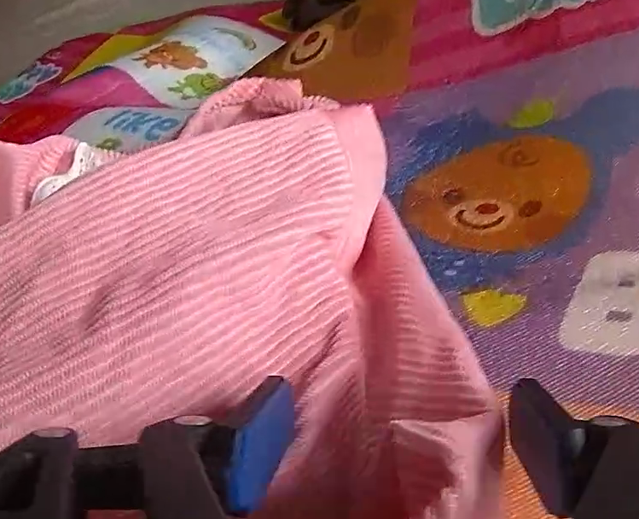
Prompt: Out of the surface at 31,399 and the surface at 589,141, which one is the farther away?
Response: the surface at 589,141

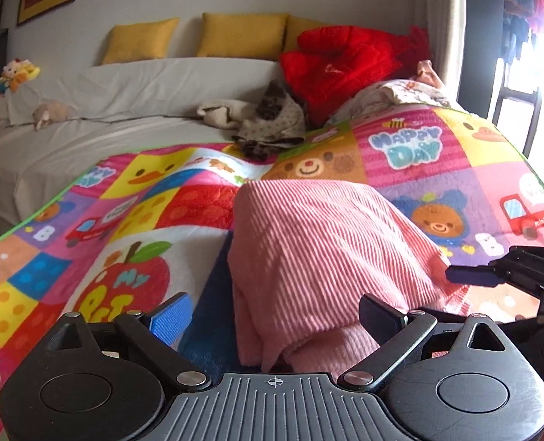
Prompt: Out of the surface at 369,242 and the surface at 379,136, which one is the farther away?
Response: the surface at 379,136

